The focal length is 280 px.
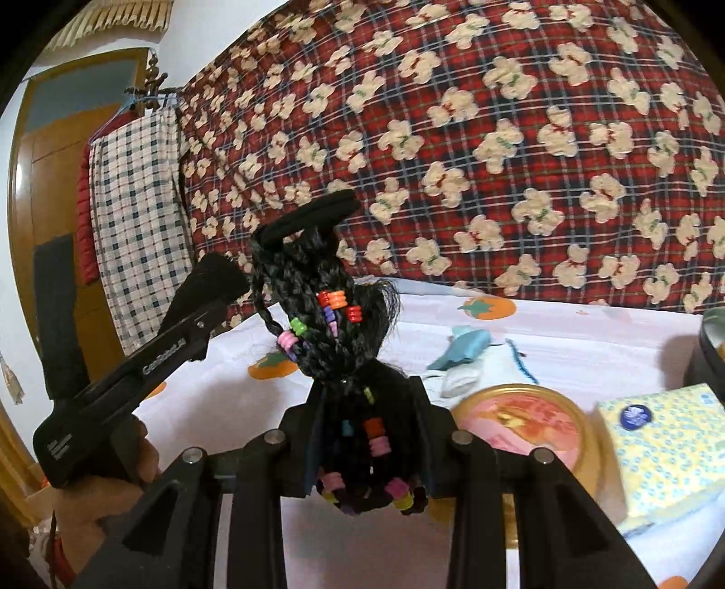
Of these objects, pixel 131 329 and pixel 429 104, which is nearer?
pixel 429 104

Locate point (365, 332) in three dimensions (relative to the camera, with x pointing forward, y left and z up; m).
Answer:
(0.113, 0.000, -0.008)

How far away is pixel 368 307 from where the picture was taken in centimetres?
11.9

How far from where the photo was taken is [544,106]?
9.59 inches

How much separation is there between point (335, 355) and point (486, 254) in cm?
37.5

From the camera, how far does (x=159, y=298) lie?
785 millimetres

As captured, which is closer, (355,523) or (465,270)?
(355,523)

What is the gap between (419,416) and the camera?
90 mm

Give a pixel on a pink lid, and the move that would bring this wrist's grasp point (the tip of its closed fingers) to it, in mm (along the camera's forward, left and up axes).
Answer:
[521,422], offset (8, -91, -28)

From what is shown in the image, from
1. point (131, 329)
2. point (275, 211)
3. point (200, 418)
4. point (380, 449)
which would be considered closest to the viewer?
point (380, 449)

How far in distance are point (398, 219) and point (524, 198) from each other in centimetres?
20.9

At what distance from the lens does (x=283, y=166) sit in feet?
1.715

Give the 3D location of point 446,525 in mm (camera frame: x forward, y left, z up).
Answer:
(132, -51, -134)

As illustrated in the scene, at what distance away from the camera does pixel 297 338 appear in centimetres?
10.3

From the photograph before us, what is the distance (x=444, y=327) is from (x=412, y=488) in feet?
1.015

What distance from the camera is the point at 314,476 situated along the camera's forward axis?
0.243 ft

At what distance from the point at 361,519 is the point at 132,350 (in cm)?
104.3

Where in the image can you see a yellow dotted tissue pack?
(671, 435)

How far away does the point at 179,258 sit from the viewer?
795mm
